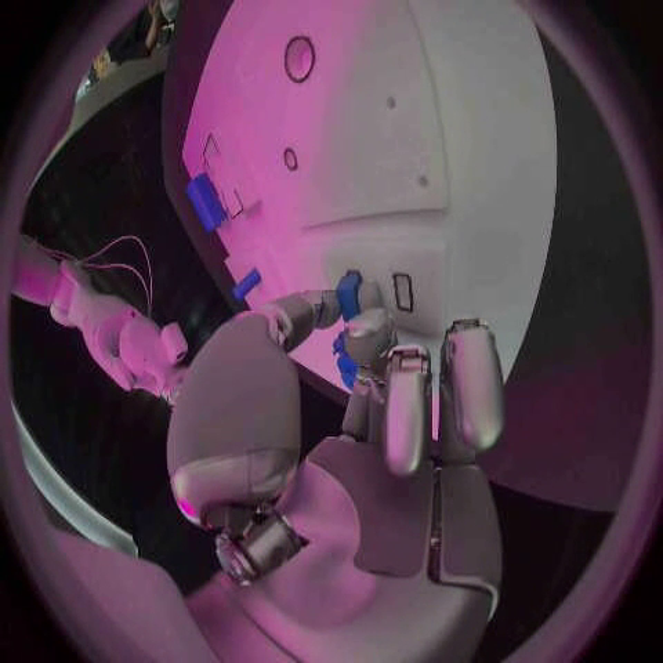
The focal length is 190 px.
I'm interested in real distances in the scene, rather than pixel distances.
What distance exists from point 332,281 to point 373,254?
47 mm

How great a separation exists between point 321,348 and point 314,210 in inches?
7.00

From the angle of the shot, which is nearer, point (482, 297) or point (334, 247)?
point (482, 297)

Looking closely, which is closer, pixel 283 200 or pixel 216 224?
pixel 283 200

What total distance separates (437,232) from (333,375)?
9.90 inches

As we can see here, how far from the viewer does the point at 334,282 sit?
0.149 m

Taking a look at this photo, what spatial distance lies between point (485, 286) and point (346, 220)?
8.9cm

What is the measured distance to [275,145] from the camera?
10.0 centimetres

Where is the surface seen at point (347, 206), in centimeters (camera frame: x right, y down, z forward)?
(0.7, -5.9, 10.0)

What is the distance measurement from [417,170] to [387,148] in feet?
0.053

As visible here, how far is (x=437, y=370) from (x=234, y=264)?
314 mm

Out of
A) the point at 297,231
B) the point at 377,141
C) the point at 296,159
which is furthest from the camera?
the point at 297,231

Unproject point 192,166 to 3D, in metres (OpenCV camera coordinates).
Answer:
(-0.212, -0.197, 0.185)

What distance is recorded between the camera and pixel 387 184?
3.08 inches

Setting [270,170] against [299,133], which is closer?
[299,133]

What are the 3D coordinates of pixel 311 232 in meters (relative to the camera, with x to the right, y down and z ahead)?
(-0.019, -0.062, 0.138)

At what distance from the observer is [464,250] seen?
0.077 m

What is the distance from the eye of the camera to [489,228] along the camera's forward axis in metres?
0.063

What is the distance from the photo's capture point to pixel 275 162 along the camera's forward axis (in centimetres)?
11.0

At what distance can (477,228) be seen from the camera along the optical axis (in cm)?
6.7

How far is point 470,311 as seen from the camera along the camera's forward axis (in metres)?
0.093

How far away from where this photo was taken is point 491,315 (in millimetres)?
85

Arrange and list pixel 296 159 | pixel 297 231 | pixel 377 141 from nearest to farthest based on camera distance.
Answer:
pixel 377 141
pixel 296 159
pixel 297 231
